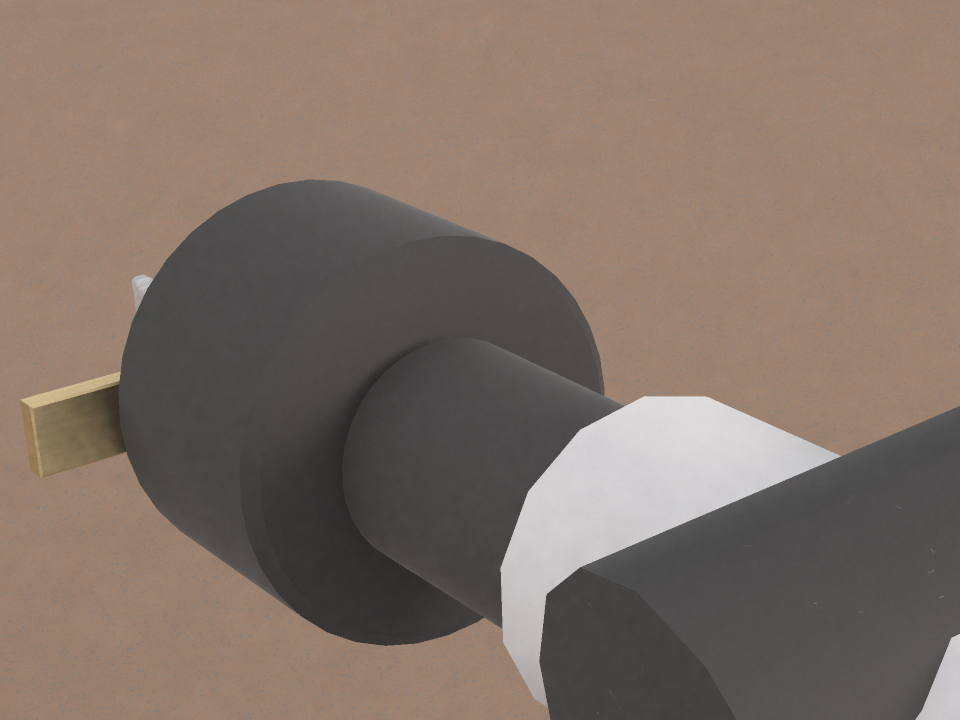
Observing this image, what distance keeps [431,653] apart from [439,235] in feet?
5.52

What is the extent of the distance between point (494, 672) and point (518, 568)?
172.0 cm

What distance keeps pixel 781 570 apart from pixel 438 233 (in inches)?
6.12

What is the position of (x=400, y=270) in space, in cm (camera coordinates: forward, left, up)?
(48.8, 1.5, 1.7)

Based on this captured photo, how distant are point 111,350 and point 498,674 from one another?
0.62 m

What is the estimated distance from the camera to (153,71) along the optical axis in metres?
2.97

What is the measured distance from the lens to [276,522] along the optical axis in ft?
1.60

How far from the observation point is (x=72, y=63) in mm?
3002

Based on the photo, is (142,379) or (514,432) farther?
(142,379)

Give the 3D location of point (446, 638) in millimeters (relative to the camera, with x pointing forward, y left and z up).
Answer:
(2169, 28, -237)

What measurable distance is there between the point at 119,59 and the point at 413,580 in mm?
2557

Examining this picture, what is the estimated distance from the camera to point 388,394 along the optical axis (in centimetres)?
48.3

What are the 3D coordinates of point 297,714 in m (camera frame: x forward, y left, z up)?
(2.108, 0.151, -0.293)

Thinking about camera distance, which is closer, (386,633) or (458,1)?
(386,633)

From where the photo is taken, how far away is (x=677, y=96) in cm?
284.8

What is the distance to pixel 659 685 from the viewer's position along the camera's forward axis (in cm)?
36.3

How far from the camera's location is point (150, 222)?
8.914 ft

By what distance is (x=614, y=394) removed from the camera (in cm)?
242.3

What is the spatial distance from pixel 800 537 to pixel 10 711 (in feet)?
6.04

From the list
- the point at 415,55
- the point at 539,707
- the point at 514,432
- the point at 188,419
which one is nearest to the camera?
the point at 514,432

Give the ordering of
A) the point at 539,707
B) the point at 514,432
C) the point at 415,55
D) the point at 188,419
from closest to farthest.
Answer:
the point at 514,432
the point at 188,419
the point at 539,707
the point at 415,55

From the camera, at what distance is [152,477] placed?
1.721 ft
